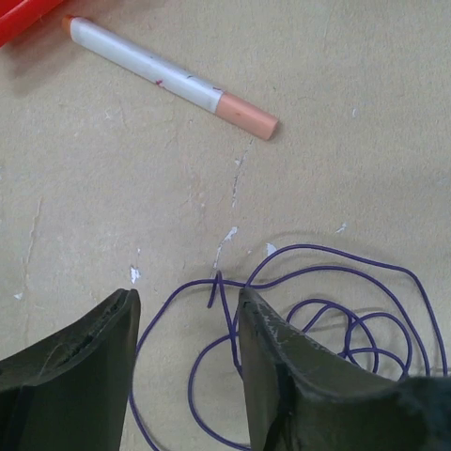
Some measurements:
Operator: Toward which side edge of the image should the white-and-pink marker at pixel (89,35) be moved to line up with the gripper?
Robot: Right.
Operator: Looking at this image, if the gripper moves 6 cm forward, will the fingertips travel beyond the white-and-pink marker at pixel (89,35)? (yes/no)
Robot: No.
